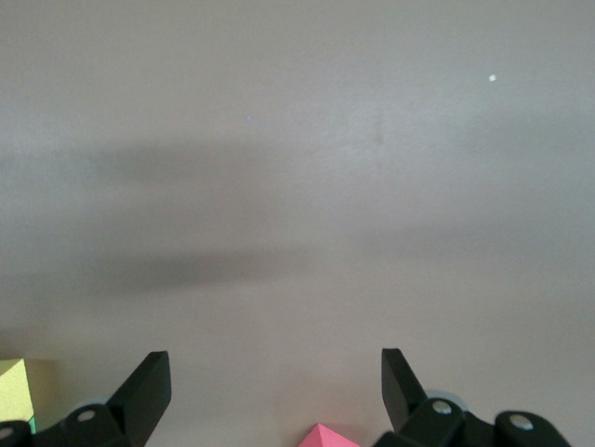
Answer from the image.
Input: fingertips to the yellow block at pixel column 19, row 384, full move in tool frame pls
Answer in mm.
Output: In the end effector's own frame, reaching the yellow block at pixel column 19, row 384 takes a move of 244 mm to the left, 104 mm down and 154 mm forward.
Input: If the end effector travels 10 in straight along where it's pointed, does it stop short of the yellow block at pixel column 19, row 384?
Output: no
